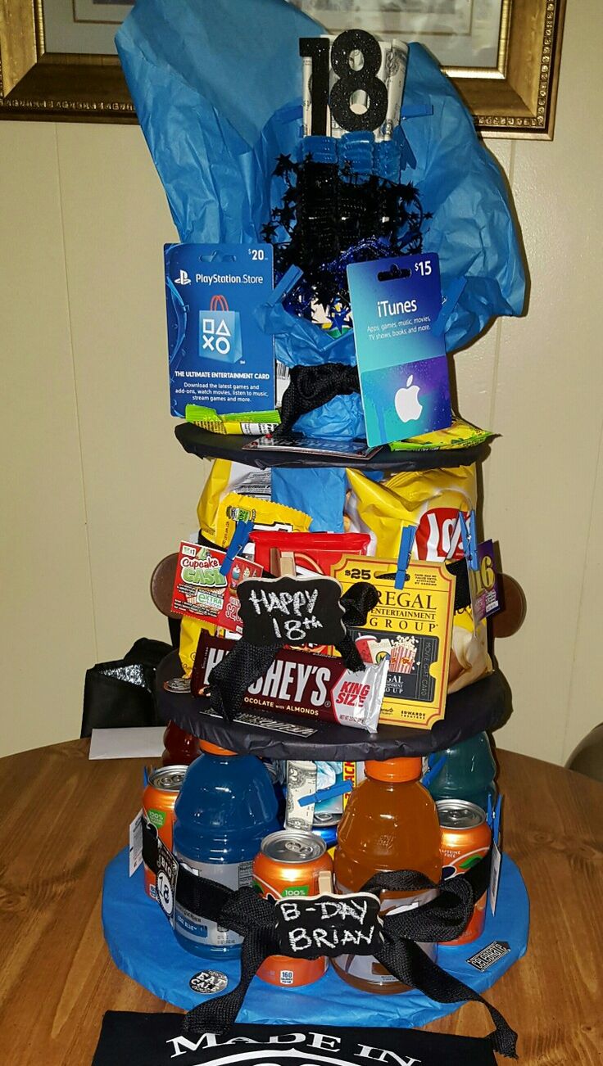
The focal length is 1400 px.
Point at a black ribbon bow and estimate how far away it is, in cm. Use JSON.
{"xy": [387, 953], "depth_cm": 111.8}
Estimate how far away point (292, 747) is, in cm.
111.1
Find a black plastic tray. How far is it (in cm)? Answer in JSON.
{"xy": [330, 734], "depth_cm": 112.9}
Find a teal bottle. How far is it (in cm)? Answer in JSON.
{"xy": [221, 836], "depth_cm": 118.3}
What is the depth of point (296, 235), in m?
1.157
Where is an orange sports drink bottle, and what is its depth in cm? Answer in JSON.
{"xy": [387, 847], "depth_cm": 116.0}
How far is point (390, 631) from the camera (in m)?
1.153
